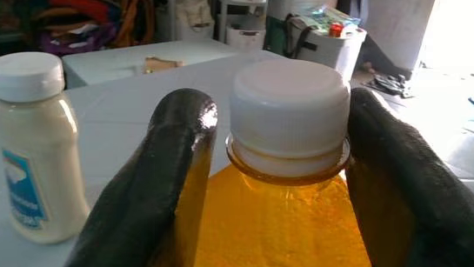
[request] Okay, and how long is the small white bottle near 35,116 in inches? Use a full sentence.
[reply] In the real world, the longest dimension of the small white bottle near 35,116 is about 5.6 inches.
[request] Could you estimate how far the white cap near 24,76 is from the camera in inches? Use a full sentence.
[reply] Along the camera's viewing axis, the white cap near 24,76 is 8.7 inches out.
[request] For this image, determine the depth of the small white bottle near 35,116. I need it in inches. Use a full sentence.
[reply] In this image, the depth of the small white bottle near 35,116 is roughly 9.0 inches.
